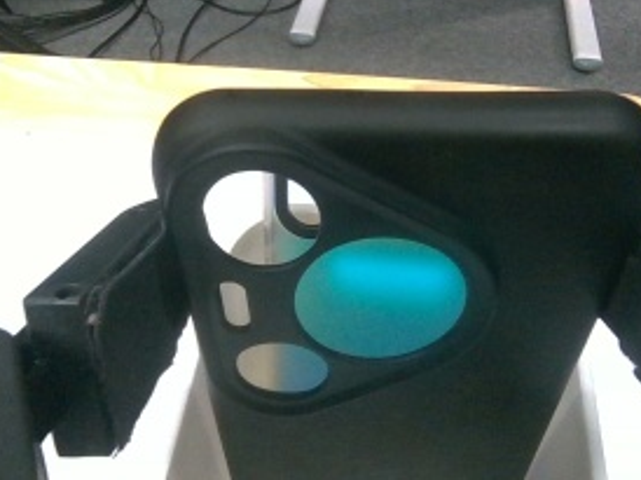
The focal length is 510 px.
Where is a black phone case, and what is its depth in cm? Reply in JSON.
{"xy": [431, 270], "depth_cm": 8.3}
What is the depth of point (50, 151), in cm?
30.0
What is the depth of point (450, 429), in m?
0.104
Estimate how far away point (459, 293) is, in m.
0.085
